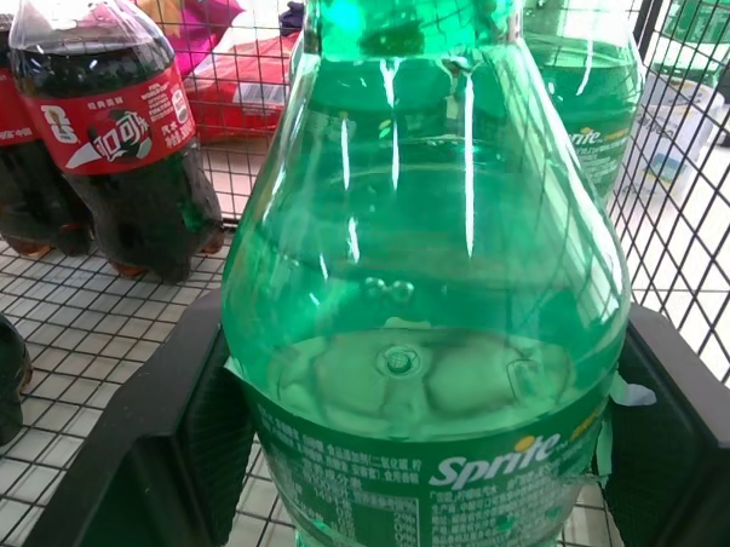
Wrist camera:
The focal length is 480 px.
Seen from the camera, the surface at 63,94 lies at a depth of 0.189 metres.
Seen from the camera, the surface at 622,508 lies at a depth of 0.071 metres.
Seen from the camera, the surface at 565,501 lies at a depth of 0.069 metres.
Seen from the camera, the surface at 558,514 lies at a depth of 0.070 metres.
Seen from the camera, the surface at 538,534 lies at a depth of 0.068 metres.
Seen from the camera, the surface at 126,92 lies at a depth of 0.197 metres.
